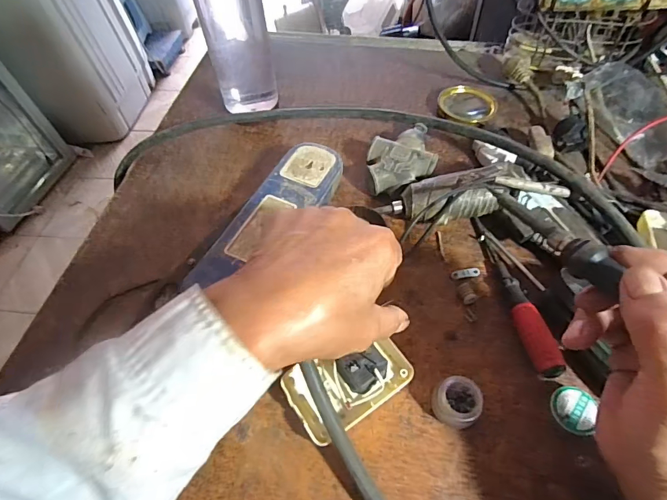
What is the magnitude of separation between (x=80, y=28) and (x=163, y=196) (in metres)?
1.393

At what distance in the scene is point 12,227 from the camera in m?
1.363

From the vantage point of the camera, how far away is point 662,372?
7.03 inches

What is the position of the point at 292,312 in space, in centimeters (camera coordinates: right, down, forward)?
(-2.1, 3.2, 20.3)

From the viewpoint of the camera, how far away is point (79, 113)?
1489 mm

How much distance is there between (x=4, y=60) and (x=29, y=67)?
67 millimetres

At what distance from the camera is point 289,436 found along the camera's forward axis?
0.966 ft

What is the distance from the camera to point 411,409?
0.995 ft

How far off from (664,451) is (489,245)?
21.3cm

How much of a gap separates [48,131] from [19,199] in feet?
0.891

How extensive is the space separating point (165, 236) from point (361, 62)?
35.2 centimetres

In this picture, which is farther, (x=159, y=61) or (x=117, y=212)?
(x=159, y=61)

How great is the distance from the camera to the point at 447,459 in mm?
285

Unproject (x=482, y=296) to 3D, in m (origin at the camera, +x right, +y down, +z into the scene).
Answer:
(0.129, 0.040, 0.350)

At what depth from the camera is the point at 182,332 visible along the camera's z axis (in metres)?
0.195

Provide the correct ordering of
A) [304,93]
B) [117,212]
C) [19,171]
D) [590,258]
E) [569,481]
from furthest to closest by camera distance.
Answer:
[19,171] > [304,93] > [117,212] > [569,481] > [590,258]

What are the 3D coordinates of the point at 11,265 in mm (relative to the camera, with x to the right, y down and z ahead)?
(-1063, 53, 1331)

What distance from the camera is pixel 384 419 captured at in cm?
30.0

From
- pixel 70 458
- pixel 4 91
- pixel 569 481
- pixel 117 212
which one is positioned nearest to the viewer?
pixel 70 458

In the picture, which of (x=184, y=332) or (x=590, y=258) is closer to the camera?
(x=184, y=332)

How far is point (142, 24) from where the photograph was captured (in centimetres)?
186.5

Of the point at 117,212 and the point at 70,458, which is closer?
the point at 70,458

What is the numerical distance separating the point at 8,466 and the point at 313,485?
0.175m
